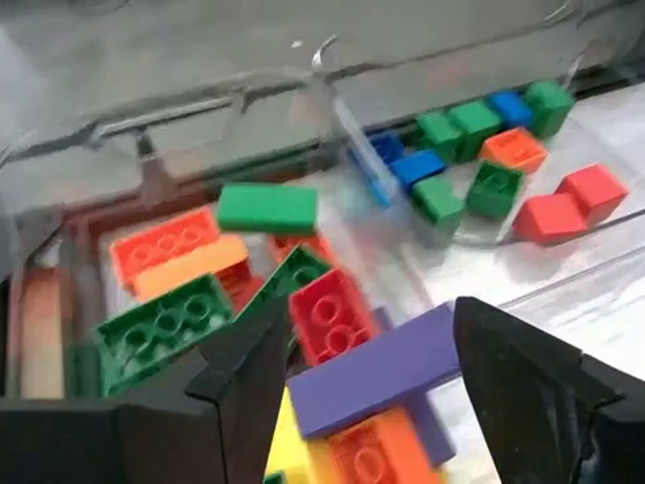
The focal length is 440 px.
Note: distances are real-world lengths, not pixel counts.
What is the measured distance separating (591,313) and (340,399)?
195mm

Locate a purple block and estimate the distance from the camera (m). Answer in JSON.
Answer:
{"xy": [379, 366], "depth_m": 0.165}

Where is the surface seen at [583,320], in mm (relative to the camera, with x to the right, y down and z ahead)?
(163, 49, 270)

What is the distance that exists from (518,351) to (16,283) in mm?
298

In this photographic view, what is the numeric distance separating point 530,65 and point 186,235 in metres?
0.343

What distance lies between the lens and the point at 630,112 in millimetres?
382

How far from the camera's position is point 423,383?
6.19 inches

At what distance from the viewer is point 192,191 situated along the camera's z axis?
0.309 m

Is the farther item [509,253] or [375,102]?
[375,102]

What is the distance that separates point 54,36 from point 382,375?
8.486 ft

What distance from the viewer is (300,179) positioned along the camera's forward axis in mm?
334

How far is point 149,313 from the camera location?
0.225m

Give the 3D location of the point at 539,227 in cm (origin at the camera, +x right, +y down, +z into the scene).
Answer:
(13.6, -0.9, 27.1)

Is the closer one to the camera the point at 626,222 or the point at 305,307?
the point at 305,307

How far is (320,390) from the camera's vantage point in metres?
0.170

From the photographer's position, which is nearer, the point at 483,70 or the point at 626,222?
the point at 626,222

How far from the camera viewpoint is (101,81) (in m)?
1.888

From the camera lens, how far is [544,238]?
0.271 m
